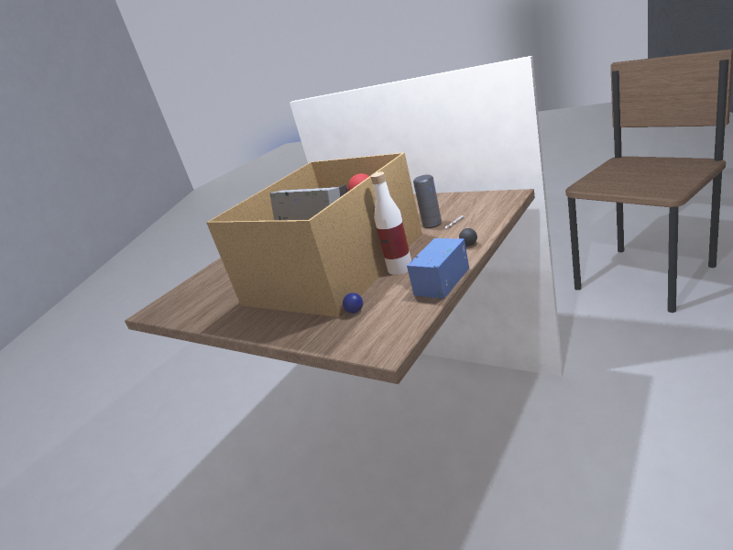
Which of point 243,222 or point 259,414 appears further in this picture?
point 259,414

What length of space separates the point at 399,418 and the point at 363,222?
0.922 m

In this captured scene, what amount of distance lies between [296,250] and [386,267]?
0.260m

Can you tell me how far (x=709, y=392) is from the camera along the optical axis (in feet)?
5.104

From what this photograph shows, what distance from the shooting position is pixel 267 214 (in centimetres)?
128.1

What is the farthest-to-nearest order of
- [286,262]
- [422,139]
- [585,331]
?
1. [585,331]
2. [422,139]
3. [286,262]

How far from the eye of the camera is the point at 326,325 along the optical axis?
1.045m

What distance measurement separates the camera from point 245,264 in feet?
3.736

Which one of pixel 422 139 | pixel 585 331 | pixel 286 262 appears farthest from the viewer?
pixel 585 331

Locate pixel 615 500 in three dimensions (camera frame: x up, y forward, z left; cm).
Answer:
(-58.7, 132.4, -64.7)

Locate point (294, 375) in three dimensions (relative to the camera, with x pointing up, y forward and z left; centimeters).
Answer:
(-42.9, 217.6, 30.7)

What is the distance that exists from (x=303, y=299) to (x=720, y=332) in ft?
5.033

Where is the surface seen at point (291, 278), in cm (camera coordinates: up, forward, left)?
(-0.7, 107.9, 15.8)

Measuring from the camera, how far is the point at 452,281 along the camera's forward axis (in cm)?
104.7

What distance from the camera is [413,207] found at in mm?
1300

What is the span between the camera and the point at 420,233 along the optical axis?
4.381ft

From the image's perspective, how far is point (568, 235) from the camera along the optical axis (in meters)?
2.686

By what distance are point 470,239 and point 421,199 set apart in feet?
0.680

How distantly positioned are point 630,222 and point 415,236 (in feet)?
5.994

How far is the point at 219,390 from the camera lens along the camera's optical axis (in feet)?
7.276

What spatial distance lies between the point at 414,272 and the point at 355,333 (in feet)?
0.567

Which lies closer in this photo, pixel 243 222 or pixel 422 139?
pixel 243 222

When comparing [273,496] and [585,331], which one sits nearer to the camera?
[273,496]
